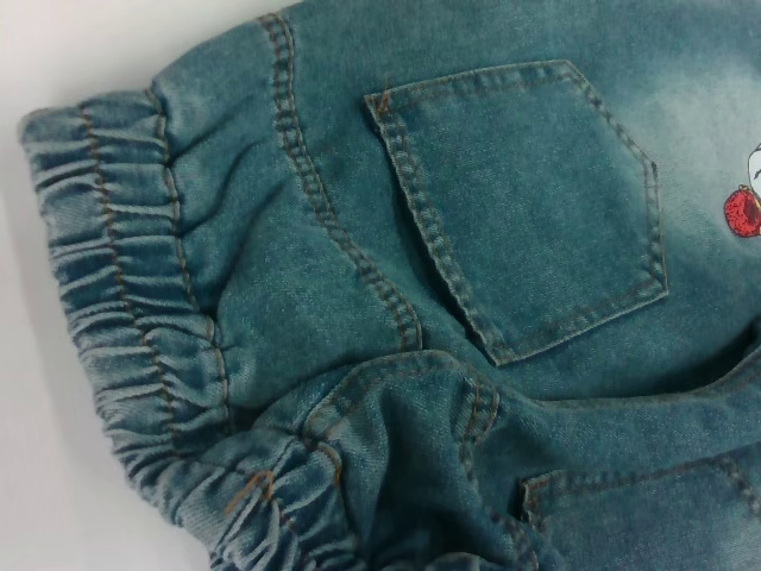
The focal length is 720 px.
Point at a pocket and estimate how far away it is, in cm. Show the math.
Location: (529, 189)
Endpoints: (482, 69), (591, 327)
Apparent size = √((591 - 482)² + (327 - 69)²) = 280 px
Physical size ≈ 11.7 cm
Depth = focal length × physical size / apparent size = 720 × 11.7 / 280 = 30.1 cm
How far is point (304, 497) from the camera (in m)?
0.21
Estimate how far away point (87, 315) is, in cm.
21.8
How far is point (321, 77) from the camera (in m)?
0.27
